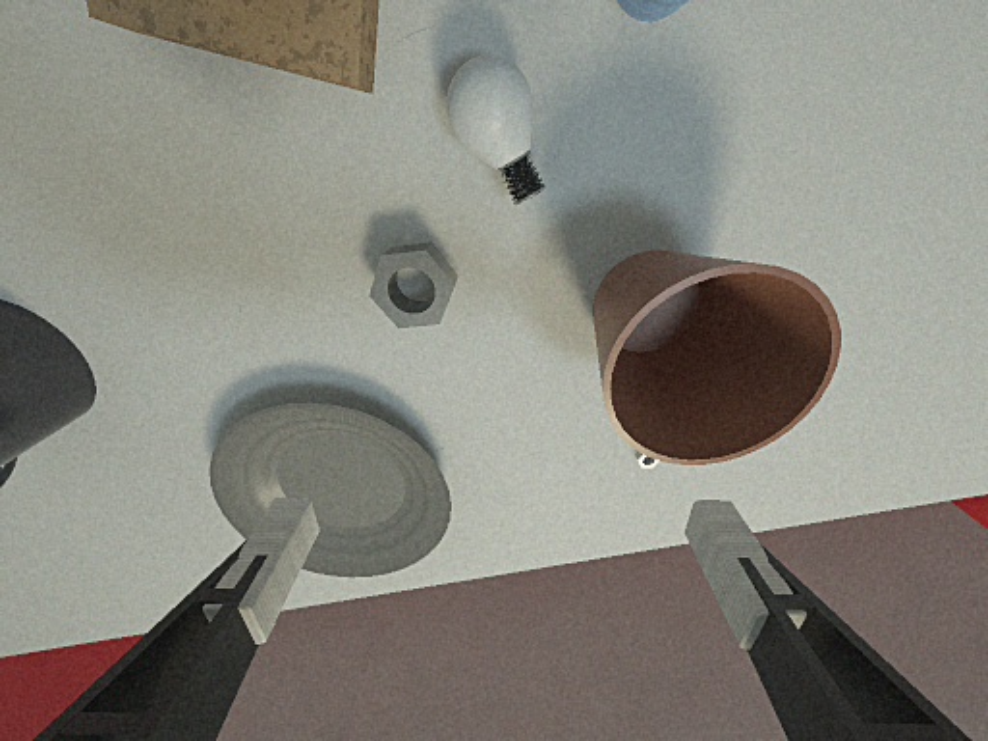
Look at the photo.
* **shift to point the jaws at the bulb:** 2 millimeters to the left and 100 millimeters up
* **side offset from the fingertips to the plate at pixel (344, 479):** 110 millimeters to the left
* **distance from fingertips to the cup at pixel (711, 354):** 156 millimeters
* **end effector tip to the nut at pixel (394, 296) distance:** 140 millimeters
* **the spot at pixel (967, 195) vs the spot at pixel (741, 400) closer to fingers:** the spot at pixel (741, 400)
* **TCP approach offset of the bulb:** 104 millimeters
